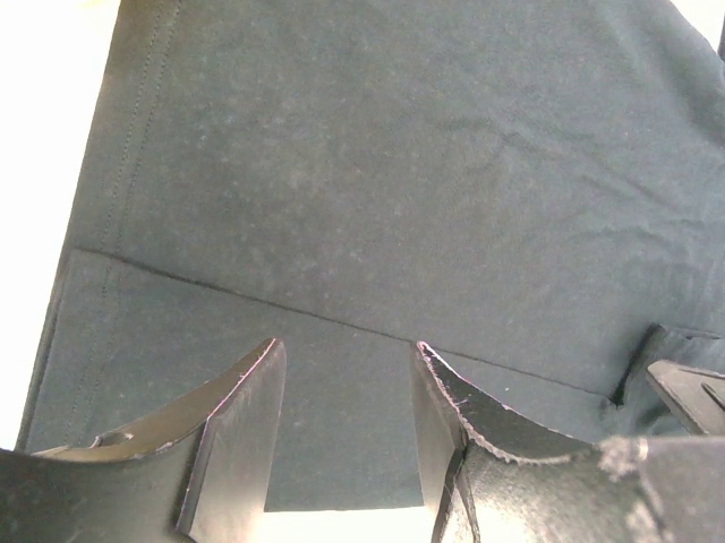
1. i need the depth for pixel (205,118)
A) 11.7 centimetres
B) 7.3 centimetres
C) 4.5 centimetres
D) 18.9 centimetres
D)
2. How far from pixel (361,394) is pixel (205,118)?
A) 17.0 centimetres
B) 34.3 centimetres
A)
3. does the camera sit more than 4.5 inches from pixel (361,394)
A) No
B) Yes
B)
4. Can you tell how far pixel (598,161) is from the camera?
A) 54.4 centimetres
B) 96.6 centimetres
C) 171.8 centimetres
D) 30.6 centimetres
D)
